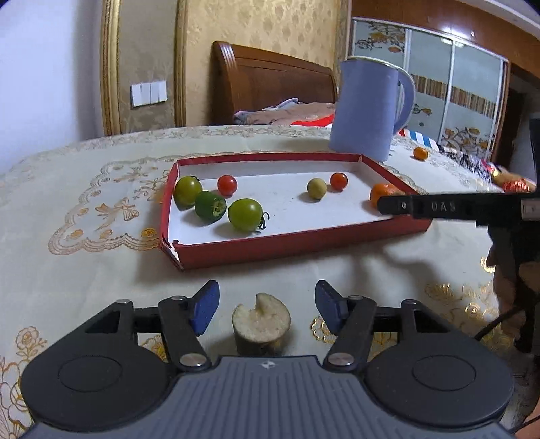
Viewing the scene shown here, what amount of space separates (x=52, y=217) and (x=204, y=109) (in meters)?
1.102

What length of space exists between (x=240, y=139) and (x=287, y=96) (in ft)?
4.338

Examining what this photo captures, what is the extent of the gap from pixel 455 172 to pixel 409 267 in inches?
21.05

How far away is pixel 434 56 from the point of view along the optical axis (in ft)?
7.525

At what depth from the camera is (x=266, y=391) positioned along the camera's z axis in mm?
49

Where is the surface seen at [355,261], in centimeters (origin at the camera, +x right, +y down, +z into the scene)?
(8.5, 3.6, 23.3)

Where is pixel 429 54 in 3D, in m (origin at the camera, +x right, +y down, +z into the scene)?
(2.209, -2.322, 2.320)

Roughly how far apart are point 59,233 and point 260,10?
1.708 metres

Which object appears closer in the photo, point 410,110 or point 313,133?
point 410,110

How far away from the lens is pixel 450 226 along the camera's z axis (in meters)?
0.304

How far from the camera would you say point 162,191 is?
12.85 inches

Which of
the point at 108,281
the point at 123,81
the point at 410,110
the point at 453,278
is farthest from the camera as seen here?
the point at 123,81

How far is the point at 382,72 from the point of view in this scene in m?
0.423

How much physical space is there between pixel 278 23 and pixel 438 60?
8.327 feet

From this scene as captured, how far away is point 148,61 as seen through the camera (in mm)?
770

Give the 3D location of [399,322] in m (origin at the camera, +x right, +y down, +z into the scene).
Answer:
(0.049, 0.036, 0.079)

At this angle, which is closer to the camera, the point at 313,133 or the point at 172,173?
the point at 172,173

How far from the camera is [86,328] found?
2.63 inches

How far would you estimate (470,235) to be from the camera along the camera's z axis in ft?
0.949

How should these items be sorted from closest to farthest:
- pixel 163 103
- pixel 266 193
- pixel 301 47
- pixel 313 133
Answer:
1. pixel 266 193
2. pixel 313 133
3. pixel 163 103
4. pixel 301 47

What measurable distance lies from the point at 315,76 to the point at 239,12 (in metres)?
1.088

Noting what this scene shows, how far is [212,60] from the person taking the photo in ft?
3.592

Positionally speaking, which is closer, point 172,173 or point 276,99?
point 172,173
